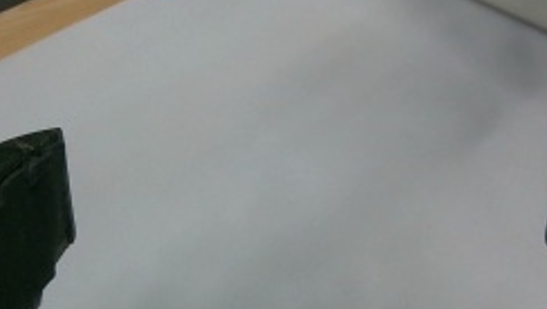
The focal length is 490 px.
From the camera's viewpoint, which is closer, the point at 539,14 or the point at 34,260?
the point at 34,260

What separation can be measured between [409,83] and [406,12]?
76mm

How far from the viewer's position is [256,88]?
0.308 m

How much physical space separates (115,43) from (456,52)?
0.236 meters

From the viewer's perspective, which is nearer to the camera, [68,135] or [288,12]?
[68,135]

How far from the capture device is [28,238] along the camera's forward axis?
0.075 metres

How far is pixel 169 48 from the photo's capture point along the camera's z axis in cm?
33.8

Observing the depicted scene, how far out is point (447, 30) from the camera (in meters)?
0.336

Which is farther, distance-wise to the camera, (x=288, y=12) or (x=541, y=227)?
(x=288, y=12)

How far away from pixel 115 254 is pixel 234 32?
0.592 ft

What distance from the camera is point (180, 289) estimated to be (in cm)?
22.5

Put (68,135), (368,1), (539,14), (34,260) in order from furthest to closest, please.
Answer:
(368,1) → (539,14) → (68,135) → (34,260)

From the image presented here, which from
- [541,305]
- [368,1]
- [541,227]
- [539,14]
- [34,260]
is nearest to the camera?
[34,260]

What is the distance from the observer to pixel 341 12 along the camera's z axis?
355 millimetres

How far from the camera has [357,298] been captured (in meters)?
0.219

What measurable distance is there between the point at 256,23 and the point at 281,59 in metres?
0.046

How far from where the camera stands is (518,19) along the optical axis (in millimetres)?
337

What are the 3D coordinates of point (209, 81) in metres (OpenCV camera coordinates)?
(-0.042, -0.047, 0.314)

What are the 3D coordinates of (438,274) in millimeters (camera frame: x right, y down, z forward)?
(75, 54, 225)

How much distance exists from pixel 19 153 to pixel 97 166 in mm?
205

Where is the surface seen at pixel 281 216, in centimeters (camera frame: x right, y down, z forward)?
(0.4, 3.1, 24.8)

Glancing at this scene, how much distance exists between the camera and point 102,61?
13.08 inches

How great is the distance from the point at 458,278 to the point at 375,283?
3.7 centimetres
